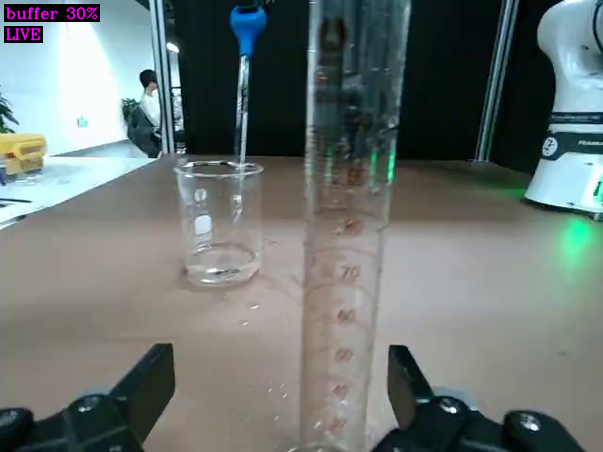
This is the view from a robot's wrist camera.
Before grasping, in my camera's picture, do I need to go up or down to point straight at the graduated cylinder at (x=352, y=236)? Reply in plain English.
Up, toward the graduated cylinder at (x=352, y=236).

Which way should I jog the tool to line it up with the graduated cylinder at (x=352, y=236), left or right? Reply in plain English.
It's right for the graduated cylinder at (x=352, y=236).

